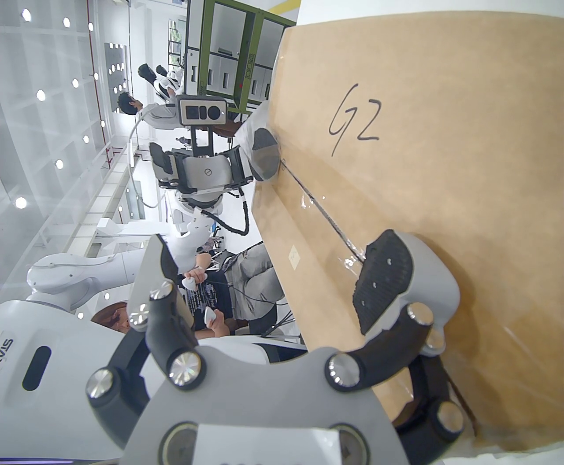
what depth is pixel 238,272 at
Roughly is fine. About 112 centimetres.
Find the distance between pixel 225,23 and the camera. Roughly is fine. About 144 centimetres.
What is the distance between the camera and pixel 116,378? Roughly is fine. About 6 centimetres.
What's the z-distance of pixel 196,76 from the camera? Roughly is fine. About 177 centimetres.
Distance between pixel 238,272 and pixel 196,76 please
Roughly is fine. About 176 centimetres.
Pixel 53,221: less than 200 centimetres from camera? No.
